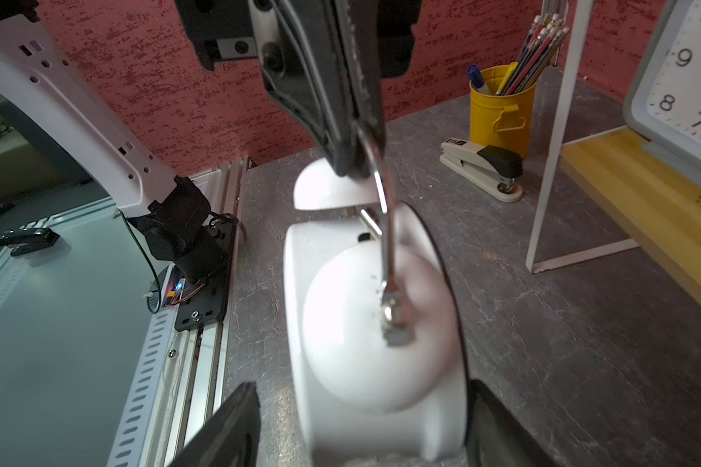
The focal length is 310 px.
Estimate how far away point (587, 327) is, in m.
0.32
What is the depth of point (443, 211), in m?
0.47
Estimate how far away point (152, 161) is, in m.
0.39
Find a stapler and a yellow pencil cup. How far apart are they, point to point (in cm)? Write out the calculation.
Stapler: pixel (489, 165), depth ≈ 45.3 cm
Yellow pencil cup: pixel (498, 113), depth ≈ 44.4 cm
Offset in the image plane ≈ 6.9 cm
Depth offset = 45.3 - 44.4 = 0.9 cm
Total distance = sqrt(offset in the image plane^2 + depth offset^2) = sqrt(6.9^2 + 0.9^2) = 7.0 cm
